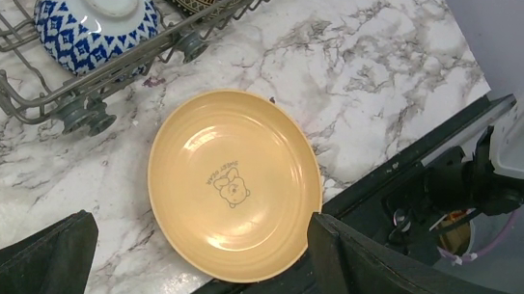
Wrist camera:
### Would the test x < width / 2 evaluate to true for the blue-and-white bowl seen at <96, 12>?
yes

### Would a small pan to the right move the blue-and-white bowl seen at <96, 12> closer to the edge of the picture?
yes

